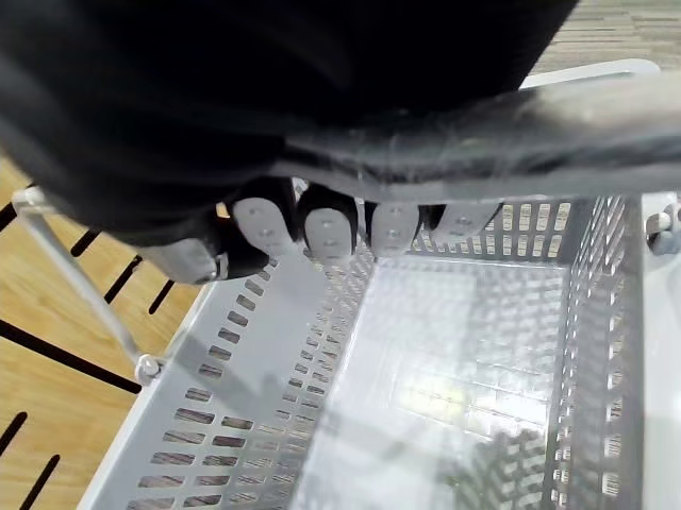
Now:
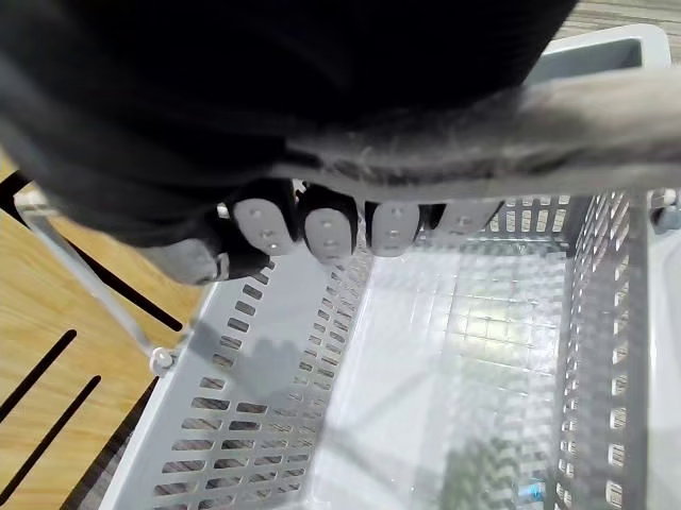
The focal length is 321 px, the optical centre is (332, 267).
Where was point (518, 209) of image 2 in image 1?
hidden
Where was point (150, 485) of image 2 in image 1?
out of view
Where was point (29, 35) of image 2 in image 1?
on the gripper
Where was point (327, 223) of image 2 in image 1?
on the gripper
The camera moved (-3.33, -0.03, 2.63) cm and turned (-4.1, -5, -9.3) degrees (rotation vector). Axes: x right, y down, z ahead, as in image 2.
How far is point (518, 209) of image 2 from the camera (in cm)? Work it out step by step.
Same point in image 1: hidden, so can't triangulate
Estimated depth ≈ 30.3 cm
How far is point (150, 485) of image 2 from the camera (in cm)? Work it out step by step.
Same point in image 1: out of view, so can't triangulate
Estimated depth ≈ 20.0 cm
